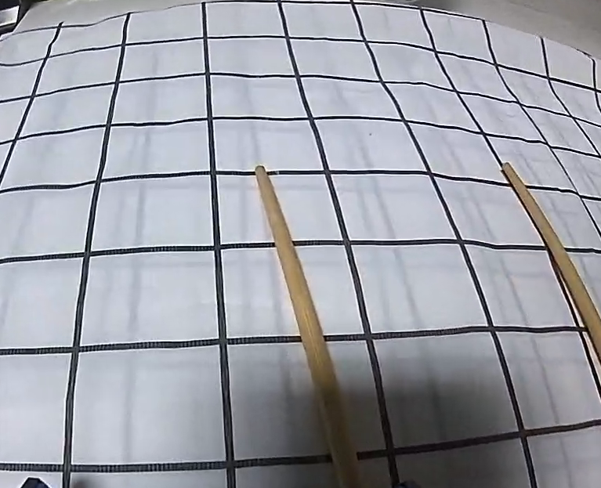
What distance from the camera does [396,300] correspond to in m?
0.166

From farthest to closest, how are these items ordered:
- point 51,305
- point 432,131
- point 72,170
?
point 432,131 → point 72,170 → point 51,305

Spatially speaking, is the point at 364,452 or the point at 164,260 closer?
the point at 364,452

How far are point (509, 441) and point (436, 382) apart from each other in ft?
0.105

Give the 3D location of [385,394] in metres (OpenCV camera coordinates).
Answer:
(0.027, 0.045, 0.143)

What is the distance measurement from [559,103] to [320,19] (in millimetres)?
170

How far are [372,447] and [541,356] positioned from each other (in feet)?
0.256

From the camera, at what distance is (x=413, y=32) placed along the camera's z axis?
29.3 centimetres

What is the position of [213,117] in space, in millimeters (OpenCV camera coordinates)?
(-39, -62, 222)

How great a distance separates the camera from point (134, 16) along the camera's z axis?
0.273 metres

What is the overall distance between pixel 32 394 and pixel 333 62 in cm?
23.1

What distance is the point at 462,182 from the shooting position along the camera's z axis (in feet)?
0.706

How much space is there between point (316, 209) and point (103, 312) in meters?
0.090

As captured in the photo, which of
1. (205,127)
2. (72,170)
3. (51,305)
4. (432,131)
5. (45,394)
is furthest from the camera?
(432,131)

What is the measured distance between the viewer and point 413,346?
0.155 metres

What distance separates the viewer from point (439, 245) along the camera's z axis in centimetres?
18.6

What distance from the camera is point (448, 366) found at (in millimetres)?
152

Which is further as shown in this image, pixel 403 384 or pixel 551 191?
pixel 551 191

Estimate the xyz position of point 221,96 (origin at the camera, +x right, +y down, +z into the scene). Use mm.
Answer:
(-37, -76, 234)

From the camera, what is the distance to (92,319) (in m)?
0.146

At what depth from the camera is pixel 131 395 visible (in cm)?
13.1

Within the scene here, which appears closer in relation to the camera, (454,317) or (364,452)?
(364,452)

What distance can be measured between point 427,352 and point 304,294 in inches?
1.80
